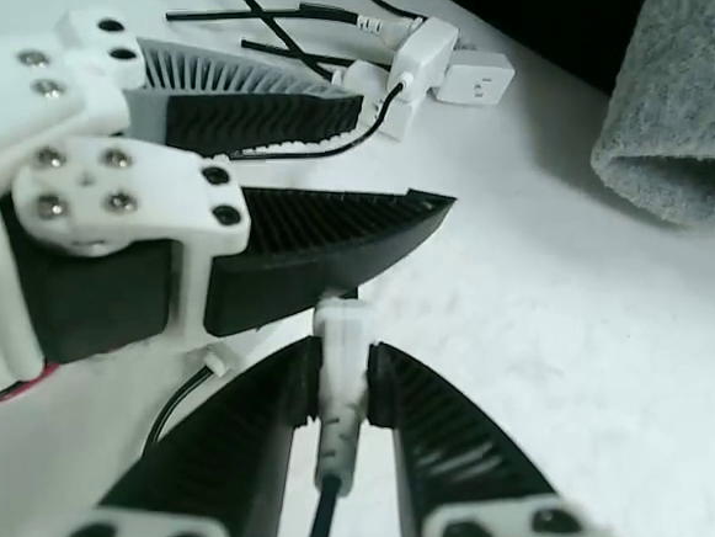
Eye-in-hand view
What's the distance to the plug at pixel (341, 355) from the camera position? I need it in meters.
0.131 m
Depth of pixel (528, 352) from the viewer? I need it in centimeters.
28.9 cm
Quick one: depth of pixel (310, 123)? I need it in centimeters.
17.3 cm
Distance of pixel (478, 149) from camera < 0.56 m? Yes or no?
Yes
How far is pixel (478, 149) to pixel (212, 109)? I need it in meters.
0.252 m
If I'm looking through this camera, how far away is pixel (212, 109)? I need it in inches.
6.0 in
